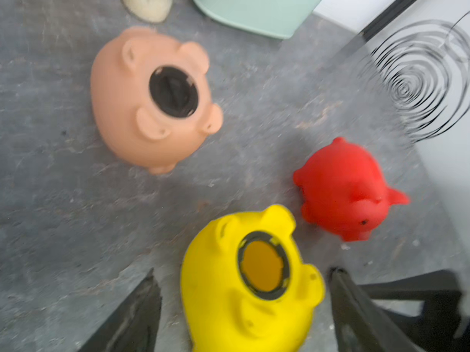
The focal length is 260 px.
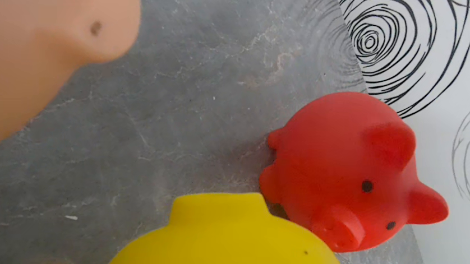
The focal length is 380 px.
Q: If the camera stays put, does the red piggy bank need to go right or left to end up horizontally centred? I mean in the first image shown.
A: left
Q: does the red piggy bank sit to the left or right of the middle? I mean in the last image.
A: right
